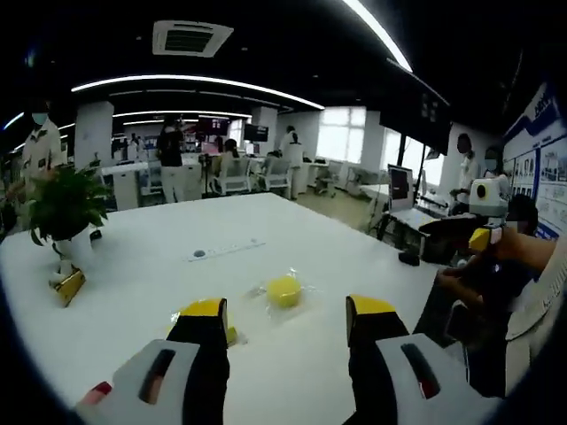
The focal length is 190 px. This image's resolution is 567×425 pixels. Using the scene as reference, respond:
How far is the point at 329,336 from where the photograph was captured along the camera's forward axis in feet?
1.088

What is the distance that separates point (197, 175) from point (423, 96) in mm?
3215

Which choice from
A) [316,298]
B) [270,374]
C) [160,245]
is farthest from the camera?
[160,245]

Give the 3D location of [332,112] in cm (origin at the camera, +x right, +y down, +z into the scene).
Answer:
(147.0, -323.3, 531.2)

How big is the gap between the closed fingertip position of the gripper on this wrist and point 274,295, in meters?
0.305

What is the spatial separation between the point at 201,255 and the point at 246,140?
3.459 m

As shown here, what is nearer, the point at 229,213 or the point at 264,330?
the point at 264,330

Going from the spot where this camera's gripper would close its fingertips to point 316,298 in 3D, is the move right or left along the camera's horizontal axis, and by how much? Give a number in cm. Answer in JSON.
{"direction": "right", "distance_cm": 7.9}

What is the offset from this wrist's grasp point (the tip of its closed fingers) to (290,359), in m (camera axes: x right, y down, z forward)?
(0.009, 0.224, 0.150)

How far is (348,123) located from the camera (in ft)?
16.451

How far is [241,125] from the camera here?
6.260 m

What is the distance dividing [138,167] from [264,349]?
132.68 inches

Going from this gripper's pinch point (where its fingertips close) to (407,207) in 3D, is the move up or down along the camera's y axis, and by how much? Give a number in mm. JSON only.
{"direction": "up", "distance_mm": 79}

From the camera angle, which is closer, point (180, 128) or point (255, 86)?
point (180, 128)

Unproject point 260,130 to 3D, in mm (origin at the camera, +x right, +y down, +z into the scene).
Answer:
(-546, -1719, 3661)

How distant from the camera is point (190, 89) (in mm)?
3986

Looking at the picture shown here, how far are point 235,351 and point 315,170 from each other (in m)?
5.006

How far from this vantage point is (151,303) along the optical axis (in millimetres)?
326

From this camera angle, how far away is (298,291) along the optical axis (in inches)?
16.19

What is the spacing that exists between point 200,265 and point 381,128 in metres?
5.376

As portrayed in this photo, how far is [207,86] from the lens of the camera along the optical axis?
4041 millimetres

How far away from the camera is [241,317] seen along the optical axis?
0.361 meters

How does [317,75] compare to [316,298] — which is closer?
[316,298]

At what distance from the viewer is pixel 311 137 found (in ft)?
19.767

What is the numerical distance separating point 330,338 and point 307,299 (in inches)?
5.05

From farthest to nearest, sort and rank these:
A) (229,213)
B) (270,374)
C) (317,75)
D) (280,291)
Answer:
(317,75) → (229,213) → (280,291) → (270,374)

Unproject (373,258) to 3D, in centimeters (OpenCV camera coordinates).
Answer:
(33.1, 17.5, 65.3)
